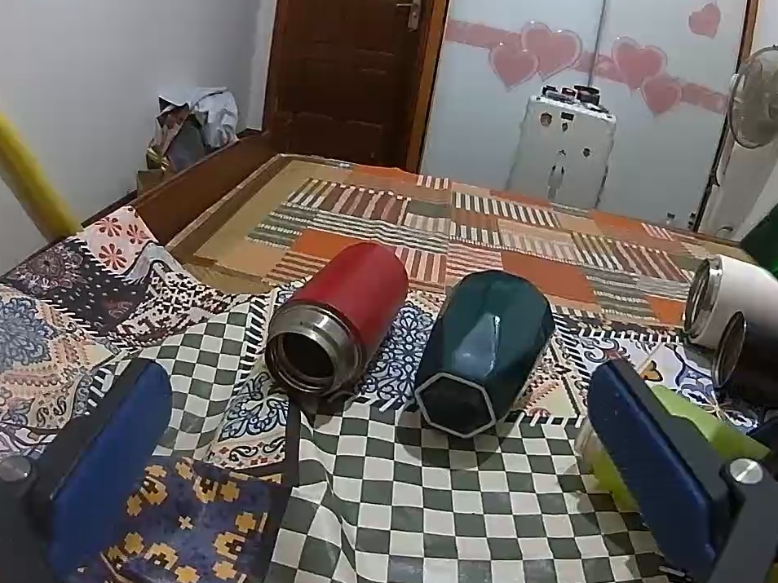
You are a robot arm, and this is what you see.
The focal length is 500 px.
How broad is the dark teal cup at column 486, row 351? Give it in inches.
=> Approximately 2.3 in.
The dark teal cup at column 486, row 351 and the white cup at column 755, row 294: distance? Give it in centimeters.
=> About 26.7 cm.
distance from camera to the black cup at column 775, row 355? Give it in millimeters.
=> I'd estimate 271 mm.
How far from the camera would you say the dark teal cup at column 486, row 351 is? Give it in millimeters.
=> Estimated at 243 mm.
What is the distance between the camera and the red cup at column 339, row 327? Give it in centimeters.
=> Looks like 25.8 cm.
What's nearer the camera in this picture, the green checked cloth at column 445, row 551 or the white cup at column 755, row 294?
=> The green checked cloth is nearer the lens.
